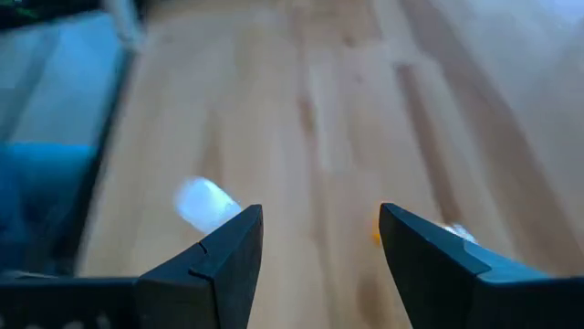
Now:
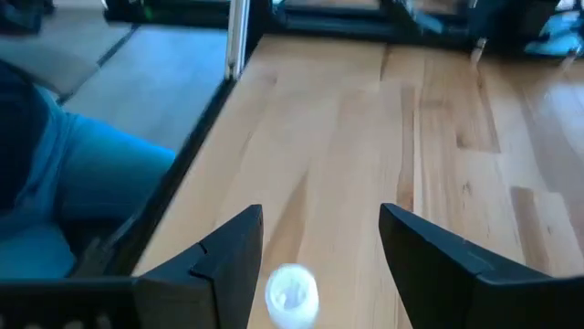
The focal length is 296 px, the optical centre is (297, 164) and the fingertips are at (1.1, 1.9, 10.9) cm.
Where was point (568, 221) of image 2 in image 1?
[443, 81]
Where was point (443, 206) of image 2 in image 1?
[339, 102]
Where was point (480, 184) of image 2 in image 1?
[369, 72]
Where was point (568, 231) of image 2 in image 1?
[443, 89]
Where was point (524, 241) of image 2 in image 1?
[411, 110]
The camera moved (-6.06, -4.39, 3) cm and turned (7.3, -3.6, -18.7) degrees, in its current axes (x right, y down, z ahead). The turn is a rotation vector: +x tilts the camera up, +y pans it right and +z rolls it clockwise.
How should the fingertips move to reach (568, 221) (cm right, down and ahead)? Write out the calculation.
Match in image 1: (443, 81)
Lens distortion: small
Corrected for the turn = (443, 81) rotated by (-7.3, 3.6, 18.7) degrees = (477, 172)
Shift in x = 477 − 568 = -91 px
Pixels from centre = 477 − 297 = 180 px
Depth = (focal length × move right − pixels from centre × move ahead) ÷ shift = (296 × (-6.06) − 180 × 3) ÷ (-91) = (-1793.76 − 540) ÷ (-91) = -2333.76 ÷ (-91) = 25.6 cm
Right of the camera ≈ 23.7 cm
Down from the camera ≈ 5.0 cm
Offset = (right, down, depth) − fingertips = (23.7, 5.0, 25.6) − (1.1, 1.9, 10.9) = (22.6, 3.1, 14.7) cm
If I closed now, would that point be between the fingertips? no
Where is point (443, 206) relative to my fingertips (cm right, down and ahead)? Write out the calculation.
Match in image 1: (339, 102)
Lens distortion: small
Corrected for the turn = (339, 102) rotated by (-7.3, 3.6, 18.7) degrees = (369, 159)
Shift in x = 369 − 443 = -74 px
Pixels from centre = 369 − 297 = 72 px
Depth = (focal length × move right − pixels from centre × move ahead) ÷ shift = (296 × (-6.06) − 72 × 3) ÷ (-74) = (-1793.76 − 216) ÷ (-74) = -2009.76 ÷ (-74) = 27.2 cm
Right of the camera = (x − centre x) × depth ÷ focal length = (443 − 297) × 27.2 ÷ 296 = 13.4 cm
Down from the camera = (y − centre y) × depth ÷ focal length = (206 − 164) × 27.2 ÷ 296 = 3.9 cm
Offset = (right, down, depth) − fingertips = (13.4, 3.9, 27.2) − (1.1, 1.9, 10.9) = (12.3, 2.0, 16.3) cm
If I closed now, would that point be between the fingertips? no
